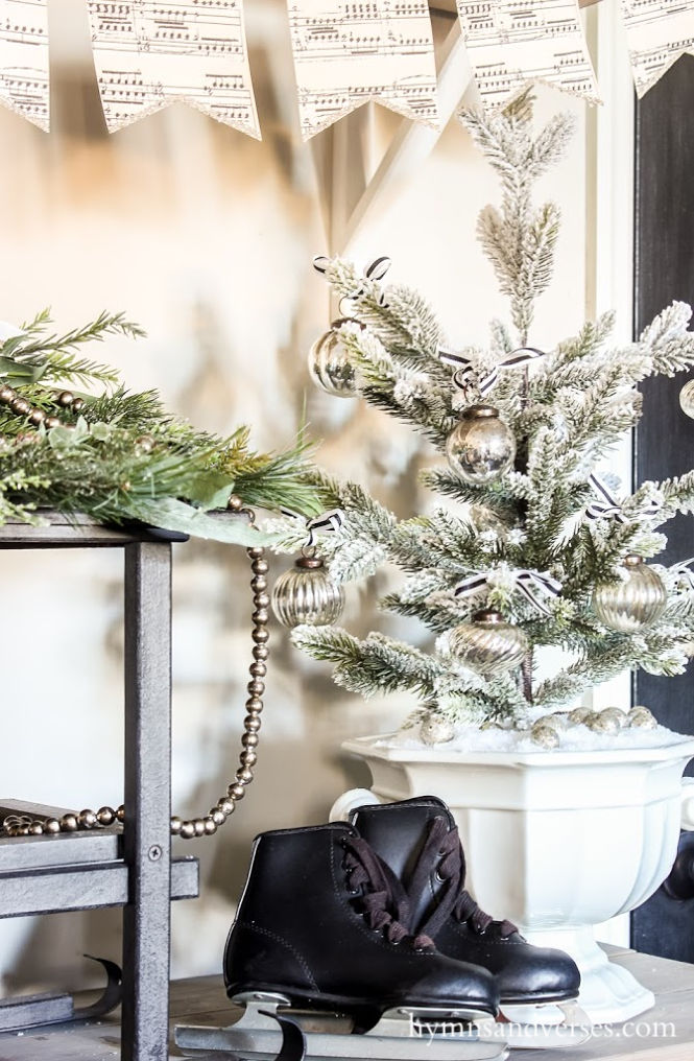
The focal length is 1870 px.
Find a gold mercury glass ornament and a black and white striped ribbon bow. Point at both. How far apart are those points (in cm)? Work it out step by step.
Gold mercury glass ornament: at (333, 361), depth ≈ 163.7 cm
Black and white striped ribbon bow: at (522, 585), depth ≈ 150.3 cm
Difference across the image ≈ 24.4 cm
Depth difference = 163.7 - 150.3 = 13.4 cm
Distance = sqrt(difference across the image^2 + depth difference^2) = sqrt(24.4^2 + 13.4^2) = 27.8 cm
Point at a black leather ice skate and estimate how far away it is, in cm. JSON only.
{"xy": [337, 933], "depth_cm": 138.0}
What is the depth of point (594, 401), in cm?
156.1
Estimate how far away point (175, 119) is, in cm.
171.7
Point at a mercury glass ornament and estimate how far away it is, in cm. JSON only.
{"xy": [488, 643], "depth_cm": 146.1}
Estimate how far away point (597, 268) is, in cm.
192.6
